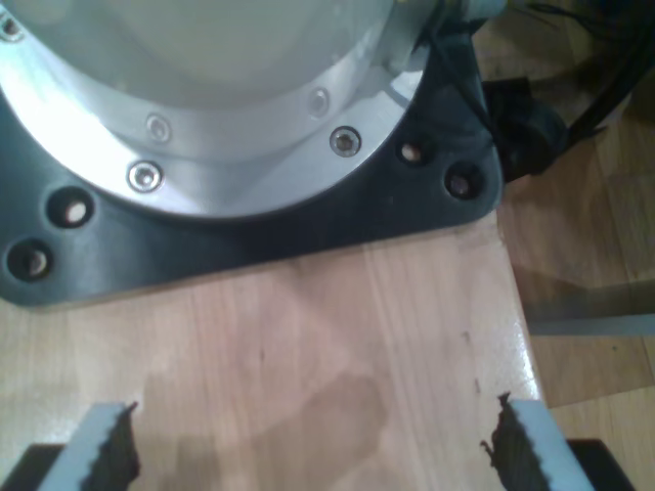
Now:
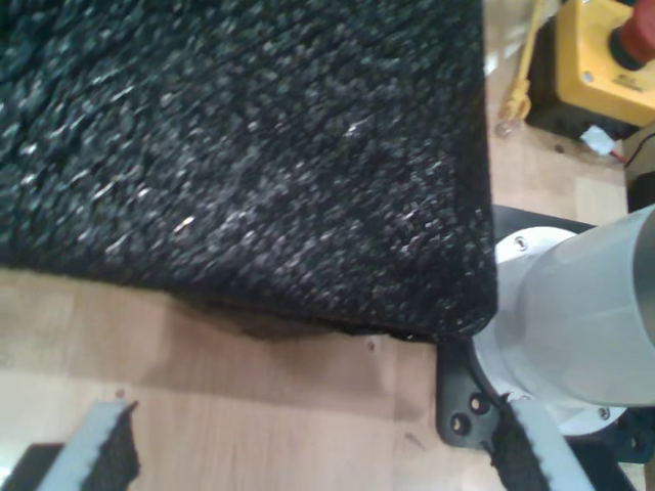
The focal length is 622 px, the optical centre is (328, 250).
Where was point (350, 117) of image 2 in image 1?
out of view
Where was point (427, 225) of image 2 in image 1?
out of view
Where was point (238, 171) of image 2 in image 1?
out of view
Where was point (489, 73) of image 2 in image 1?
out of view
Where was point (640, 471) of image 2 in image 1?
[491, 234]
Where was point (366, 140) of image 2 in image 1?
out of view
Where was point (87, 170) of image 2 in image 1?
out of view
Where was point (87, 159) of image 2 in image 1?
out of view
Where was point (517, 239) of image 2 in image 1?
out of view
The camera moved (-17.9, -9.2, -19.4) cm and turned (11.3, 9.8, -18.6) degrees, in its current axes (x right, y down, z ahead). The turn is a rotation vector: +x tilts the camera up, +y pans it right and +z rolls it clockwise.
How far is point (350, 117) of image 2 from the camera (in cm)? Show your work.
Match in image 1: out of view, so can't triangulate
Depth ≈ 26.5 cm
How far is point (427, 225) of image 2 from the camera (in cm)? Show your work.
Match in image 1: out of view, so can't triangulate
Depth ≈ 26.3 cm
